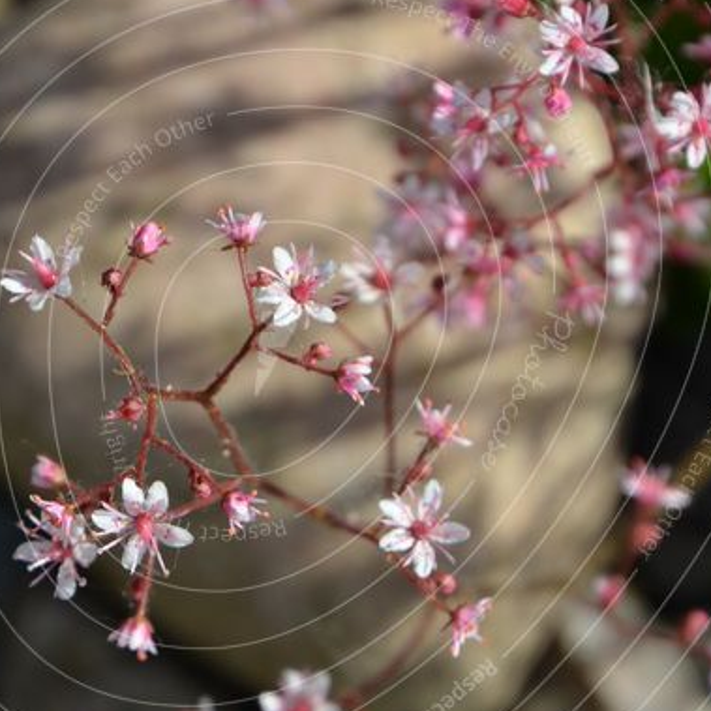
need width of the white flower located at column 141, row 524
10 millimeters
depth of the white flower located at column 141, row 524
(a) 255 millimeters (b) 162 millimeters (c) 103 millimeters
(a) 255 millimeters
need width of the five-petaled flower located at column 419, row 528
10 millimeters
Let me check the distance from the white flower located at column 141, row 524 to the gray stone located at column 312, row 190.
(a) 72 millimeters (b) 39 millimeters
(a) 72 millimeters
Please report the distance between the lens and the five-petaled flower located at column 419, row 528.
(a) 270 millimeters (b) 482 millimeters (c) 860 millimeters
(a) 270 millimeters
